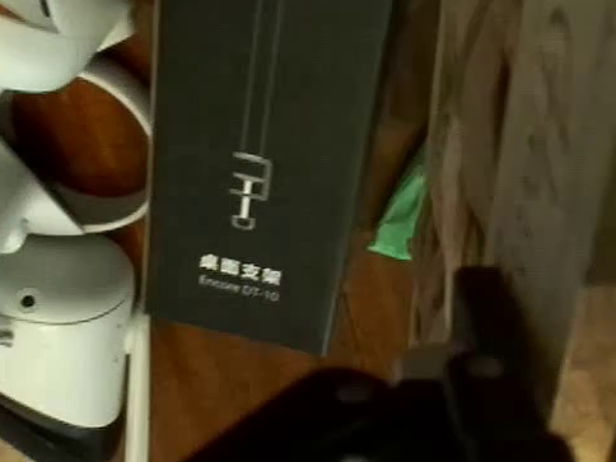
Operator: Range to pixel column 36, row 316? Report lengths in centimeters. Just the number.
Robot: 43.2
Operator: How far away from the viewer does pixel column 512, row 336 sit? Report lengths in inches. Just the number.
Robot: 5.4
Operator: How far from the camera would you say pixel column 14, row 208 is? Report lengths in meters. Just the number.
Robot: 0.413
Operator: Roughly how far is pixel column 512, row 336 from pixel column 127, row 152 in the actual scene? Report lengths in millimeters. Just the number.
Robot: 345
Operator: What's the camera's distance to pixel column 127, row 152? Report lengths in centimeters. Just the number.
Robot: 45.7
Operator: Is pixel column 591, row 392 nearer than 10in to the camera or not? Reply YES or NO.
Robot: YES
